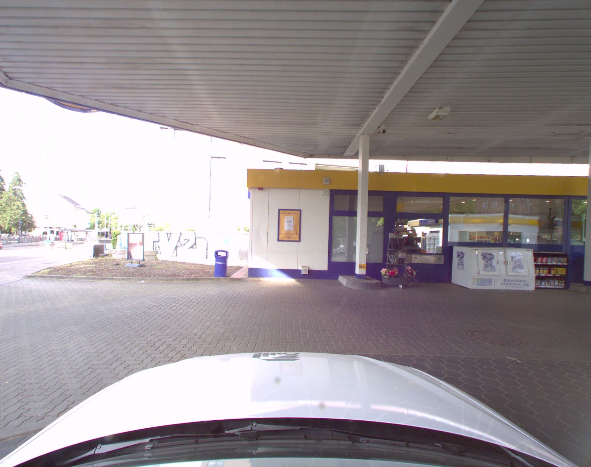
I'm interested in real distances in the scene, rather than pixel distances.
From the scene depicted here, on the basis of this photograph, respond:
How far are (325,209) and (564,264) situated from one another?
24.4 ft

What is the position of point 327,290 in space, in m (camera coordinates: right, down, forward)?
(0.84, 1.51, 7.67)

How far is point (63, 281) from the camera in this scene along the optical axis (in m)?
9.43

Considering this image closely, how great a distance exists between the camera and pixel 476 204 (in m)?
11.9

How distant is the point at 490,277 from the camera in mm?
8708

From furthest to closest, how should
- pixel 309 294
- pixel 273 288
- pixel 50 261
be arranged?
pixel 50 261, pixel 273 288, pixel 309 294

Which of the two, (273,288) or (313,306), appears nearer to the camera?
(313,306)

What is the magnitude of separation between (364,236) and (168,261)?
13242mm

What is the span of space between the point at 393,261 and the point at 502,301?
104 inches

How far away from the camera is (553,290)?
8.81 meters

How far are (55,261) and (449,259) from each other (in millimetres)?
22910

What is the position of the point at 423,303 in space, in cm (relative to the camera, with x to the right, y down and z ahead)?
(291, 159, 676)

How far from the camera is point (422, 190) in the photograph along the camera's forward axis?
9.55 m

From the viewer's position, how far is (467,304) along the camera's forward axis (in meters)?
6.86

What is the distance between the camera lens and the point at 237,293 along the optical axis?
7210 mm

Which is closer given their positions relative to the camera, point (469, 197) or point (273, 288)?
point (273, 288)

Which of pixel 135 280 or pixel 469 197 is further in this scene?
pixel 469 197

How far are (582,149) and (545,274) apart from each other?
16.0 ft

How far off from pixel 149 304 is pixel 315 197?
19.2 ft

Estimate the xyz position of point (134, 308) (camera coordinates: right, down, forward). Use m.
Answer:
(-3.51, 1.61, 5.88)

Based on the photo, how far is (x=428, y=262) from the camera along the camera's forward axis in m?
9.60

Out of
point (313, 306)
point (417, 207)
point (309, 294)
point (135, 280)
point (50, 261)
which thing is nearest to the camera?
point (313, 306)

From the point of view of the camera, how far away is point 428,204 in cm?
1206
